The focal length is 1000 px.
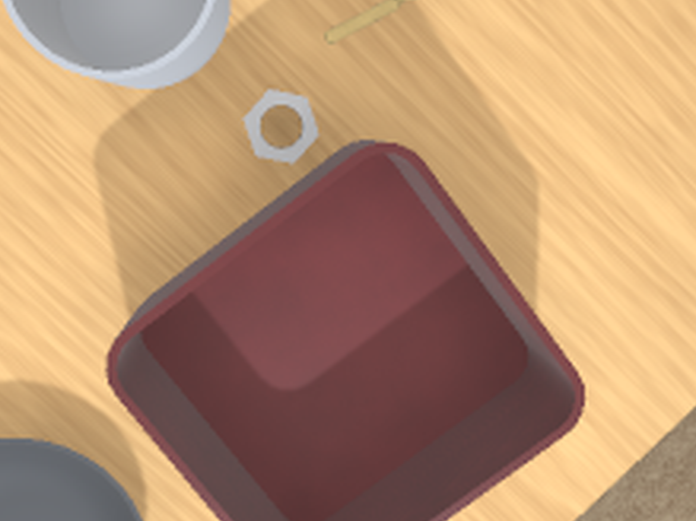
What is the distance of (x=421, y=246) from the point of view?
0.51 meters

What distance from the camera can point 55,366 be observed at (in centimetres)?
50.8

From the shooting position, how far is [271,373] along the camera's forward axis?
0.51 meters

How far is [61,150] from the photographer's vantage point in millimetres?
494

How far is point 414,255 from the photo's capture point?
20.14 inches

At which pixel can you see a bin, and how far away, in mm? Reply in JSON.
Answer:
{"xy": [344, 373], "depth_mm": 517}

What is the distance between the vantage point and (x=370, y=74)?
50.1cm

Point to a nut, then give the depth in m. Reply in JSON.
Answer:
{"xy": [306, 125], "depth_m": 0.485}

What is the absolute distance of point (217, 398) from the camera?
1.685ft
